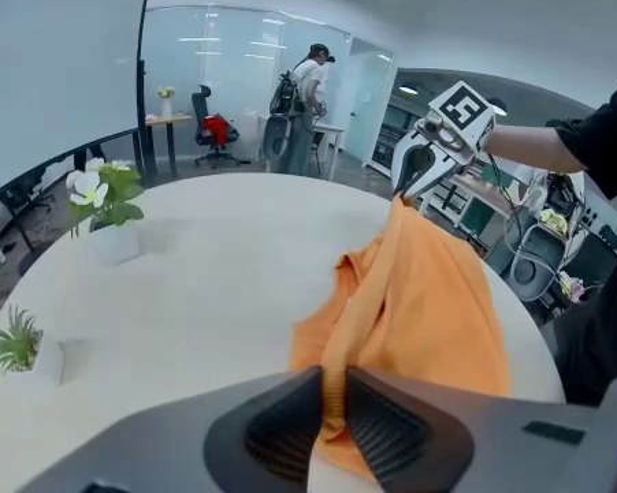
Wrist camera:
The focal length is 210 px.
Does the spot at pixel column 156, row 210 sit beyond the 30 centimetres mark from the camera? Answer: Yes.
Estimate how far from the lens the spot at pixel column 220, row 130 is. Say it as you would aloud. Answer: Two hundred fifty centimetres.
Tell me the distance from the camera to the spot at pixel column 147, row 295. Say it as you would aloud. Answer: Twenty-three centimetres.
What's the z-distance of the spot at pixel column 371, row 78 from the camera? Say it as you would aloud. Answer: Three hundred forty-three centimetres.
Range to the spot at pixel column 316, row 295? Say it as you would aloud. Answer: Twenty-seven centimetres.
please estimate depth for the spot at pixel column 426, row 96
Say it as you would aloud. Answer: Four hundred forty-three centimetres.
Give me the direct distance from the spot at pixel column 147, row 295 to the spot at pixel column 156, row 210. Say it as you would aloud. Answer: Twenty-four centimetres.
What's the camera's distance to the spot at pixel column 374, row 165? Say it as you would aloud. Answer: Four hundred nine centimetres.
